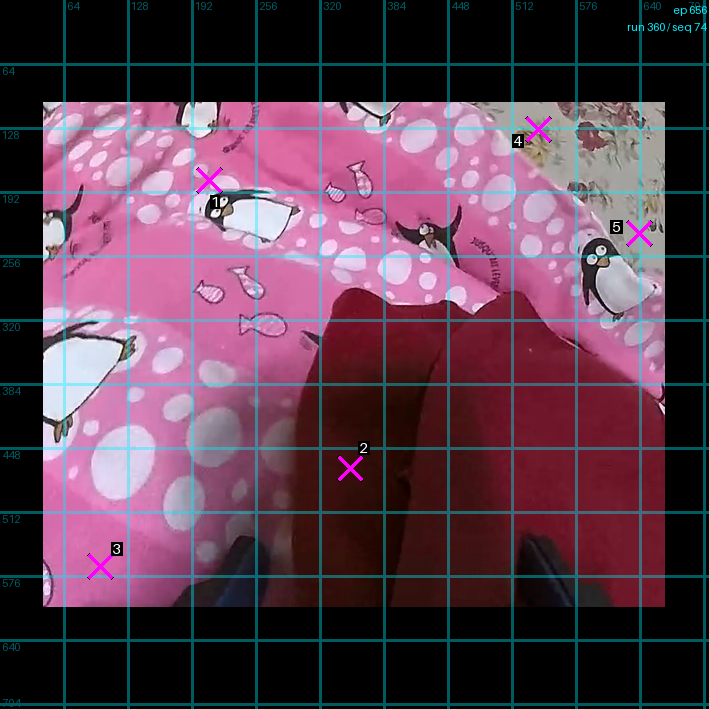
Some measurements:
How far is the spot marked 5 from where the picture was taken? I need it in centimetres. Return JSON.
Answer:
{"estimate_cm": 23.5}
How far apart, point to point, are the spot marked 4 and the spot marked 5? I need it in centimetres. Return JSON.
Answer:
{"estimate_cm": 10.1}
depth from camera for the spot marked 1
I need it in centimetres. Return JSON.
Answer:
{"estimate_cm": 23.0}
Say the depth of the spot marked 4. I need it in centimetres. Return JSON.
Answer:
{"estimate_cm": 23.7}
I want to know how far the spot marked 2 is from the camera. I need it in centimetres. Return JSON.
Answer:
{"estimate_cm": 11.2}
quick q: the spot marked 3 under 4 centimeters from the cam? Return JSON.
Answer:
{"estimate": false}
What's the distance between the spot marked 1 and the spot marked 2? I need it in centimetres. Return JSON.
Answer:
{"estimate_cm": 20.5}
